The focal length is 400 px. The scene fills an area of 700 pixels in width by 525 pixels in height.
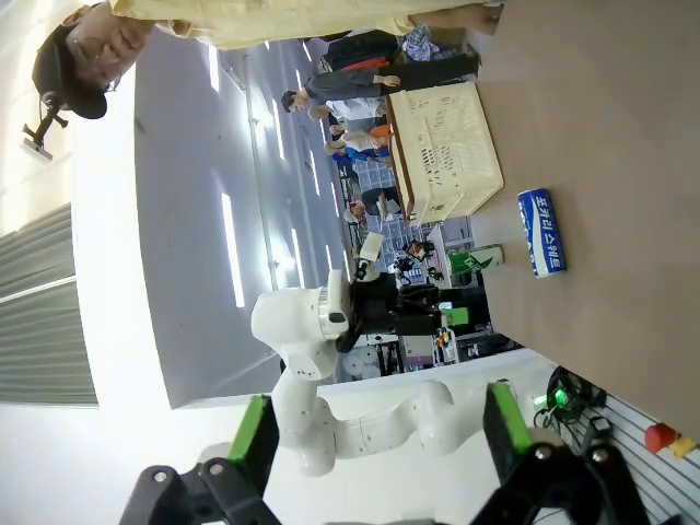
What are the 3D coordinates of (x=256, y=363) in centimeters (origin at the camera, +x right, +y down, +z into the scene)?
(-94.6, 98.2, 399.0)

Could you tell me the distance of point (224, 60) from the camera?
162.14 inches

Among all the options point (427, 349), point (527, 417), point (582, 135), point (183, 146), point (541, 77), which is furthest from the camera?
point (427, 349)

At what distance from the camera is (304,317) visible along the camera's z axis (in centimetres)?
60.6

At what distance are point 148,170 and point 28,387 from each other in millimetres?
2325

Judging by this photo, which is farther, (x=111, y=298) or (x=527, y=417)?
(x=111, y=298)

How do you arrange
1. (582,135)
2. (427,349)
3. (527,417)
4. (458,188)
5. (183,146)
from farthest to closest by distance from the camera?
(427,349) > (183,146) > (527,417) > (458,188) > (582,135)

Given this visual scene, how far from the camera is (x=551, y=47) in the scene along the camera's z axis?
41.3cm

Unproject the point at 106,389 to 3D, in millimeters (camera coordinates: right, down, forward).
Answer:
(-1740, 869, 2404)

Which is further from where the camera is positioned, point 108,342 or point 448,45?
point 448,45

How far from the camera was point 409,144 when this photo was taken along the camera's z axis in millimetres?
791

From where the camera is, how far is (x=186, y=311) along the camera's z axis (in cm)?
282.8

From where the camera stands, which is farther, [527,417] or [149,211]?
[149,211]

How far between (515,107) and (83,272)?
2.861 meters

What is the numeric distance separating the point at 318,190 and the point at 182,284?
528.2 centimetres

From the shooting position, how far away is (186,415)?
7.494ft

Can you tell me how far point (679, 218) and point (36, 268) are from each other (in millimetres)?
3746

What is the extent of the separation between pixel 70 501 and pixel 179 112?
3678 mm

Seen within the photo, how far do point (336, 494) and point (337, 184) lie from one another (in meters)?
6.861

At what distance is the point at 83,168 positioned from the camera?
240.0 cm

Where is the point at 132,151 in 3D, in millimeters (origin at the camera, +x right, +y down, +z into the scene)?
(-1464, -813, 2347)

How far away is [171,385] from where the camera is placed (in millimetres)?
2434

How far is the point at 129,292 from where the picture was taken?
92.79 inches
